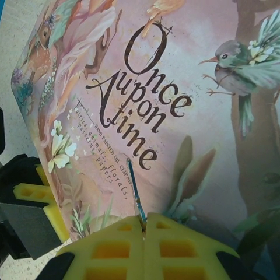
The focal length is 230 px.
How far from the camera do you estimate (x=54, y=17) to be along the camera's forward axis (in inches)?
7.12

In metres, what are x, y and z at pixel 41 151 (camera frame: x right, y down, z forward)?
(-0.073, 0.009, 0.170)

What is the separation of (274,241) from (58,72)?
16.4 cm

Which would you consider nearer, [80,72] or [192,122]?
[192,122]

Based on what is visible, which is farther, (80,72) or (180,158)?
(80,72)

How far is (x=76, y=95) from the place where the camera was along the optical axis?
148 mm

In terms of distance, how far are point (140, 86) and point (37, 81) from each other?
11.6cm

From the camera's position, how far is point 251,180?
75 millimetres

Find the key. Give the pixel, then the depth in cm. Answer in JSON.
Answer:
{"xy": [135, 192], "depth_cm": 10.6}

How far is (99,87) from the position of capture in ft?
0.438

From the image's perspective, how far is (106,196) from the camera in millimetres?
118

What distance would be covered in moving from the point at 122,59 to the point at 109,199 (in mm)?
75

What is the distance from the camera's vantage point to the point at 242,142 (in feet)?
0.256

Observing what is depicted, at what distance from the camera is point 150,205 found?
0.100 meters

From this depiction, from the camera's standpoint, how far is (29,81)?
198 millimetres

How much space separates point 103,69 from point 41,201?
10.4 centimetres

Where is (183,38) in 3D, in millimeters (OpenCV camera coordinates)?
(20, -45, 101)

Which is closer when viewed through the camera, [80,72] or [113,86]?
[113,86]
